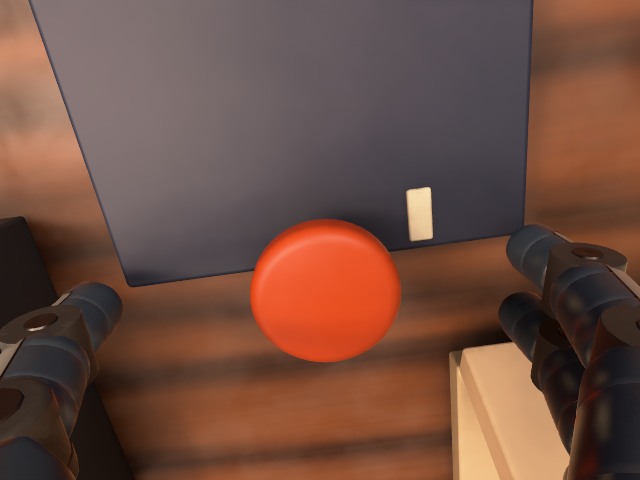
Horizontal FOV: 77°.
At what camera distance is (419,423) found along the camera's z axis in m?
0.244

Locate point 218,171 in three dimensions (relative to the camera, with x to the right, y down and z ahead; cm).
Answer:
(-3.2, -2.2, 12.7)

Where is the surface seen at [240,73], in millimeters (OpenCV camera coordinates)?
(-23, -49, 117)

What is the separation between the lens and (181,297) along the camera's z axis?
21.0 centimetres

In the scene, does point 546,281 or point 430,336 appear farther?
point 430,336

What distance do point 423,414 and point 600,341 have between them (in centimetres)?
19.3

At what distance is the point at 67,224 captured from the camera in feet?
0.639

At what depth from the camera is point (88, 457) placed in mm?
213

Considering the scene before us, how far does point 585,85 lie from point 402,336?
0.148 meters

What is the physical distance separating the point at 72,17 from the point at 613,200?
0.763 ft

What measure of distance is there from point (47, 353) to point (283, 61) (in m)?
0.096

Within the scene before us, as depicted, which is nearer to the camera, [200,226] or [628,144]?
[200,226]

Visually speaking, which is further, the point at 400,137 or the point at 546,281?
the point at 400,137

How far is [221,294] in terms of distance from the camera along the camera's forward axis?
0.210 meters

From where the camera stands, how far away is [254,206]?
13.2cm

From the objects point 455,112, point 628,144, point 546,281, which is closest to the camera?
point 546,281

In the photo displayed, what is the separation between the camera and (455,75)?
0.119 m

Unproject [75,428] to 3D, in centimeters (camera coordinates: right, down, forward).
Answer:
(-12.6, 9.7, 20.6)

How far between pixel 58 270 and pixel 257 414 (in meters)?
0.135

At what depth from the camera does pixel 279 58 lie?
4.57 inches

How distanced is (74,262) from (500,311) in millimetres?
196

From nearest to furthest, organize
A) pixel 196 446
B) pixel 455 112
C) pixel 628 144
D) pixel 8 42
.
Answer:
pixel 455 112, pixel 8 42, pixel 628 144, pixel 196 446

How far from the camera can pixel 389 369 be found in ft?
0.752
